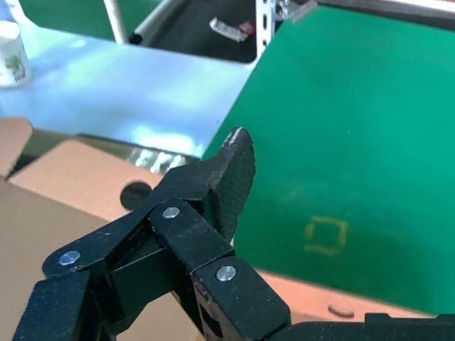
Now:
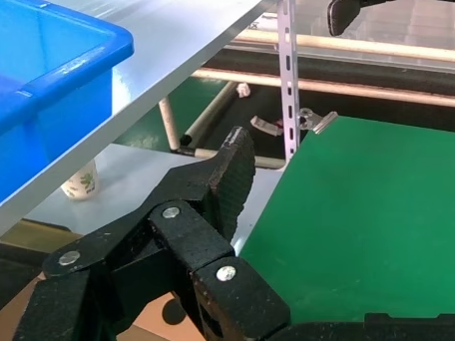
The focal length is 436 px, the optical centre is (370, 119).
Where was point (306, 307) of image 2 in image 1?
[292, 202]
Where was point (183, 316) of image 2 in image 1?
hidden
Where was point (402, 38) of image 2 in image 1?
out of view
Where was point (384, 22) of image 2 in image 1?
out of view
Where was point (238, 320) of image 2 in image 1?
on the gripper
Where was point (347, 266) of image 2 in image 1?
[338, 160]
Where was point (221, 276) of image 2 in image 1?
on the gripper
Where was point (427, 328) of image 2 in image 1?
on the gripper
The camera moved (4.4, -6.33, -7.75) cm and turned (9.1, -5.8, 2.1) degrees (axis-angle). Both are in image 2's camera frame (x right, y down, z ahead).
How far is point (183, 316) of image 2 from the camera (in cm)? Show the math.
Match in image 1: hidden, so can't triangulate
Depth ≈ 39.7 cm
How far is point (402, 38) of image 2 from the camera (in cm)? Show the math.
Match in image 1: out of view, so can't triangulate
Depth ≈ 112.2 cm
